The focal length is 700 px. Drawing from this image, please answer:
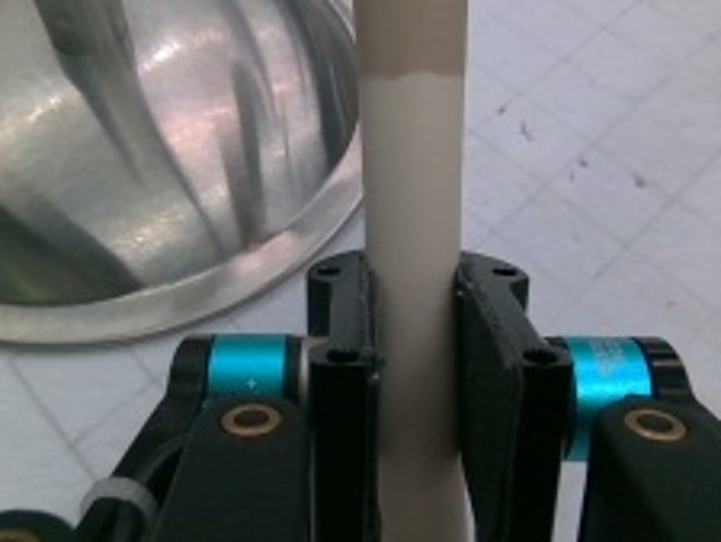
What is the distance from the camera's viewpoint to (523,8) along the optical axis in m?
0.21

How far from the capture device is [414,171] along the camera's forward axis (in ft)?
0.29

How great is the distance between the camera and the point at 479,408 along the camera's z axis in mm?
86

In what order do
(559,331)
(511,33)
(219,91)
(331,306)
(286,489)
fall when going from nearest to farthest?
(286,489), (331,306), (559,331), (219,91), (511,33)

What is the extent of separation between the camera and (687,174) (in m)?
0.18

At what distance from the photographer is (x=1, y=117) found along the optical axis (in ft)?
0.56

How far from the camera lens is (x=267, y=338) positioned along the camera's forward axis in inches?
3.41

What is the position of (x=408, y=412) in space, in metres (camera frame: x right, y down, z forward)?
(0.006, 0.019, 0.095)

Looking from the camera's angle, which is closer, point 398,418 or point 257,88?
point 398,418

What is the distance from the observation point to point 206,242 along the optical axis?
0.16m

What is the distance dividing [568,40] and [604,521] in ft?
0.53

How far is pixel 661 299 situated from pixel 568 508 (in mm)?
58

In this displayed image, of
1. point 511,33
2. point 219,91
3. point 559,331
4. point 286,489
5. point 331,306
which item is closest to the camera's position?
point 286,489

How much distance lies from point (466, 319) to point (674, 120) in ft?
0.41

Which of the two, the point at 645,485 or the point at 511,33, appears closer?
the point at 645,485

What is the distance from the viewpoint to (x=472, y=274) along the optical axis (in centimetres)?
9.5

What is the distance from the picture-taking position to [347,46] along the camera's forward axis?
0.638 ft

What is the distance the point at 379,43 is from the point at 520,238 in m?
0.09

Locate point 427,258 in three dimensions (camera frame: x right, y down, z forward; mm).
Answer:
(9, -2, 90)

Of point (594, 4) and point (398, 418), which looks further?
point (594, 4)

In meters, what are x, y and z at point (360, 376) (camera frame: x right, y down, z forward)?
(0.000, 0.012, 0.076)

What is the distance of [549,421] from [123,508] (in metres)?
0.04

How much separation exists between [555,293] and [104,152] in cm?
11.1
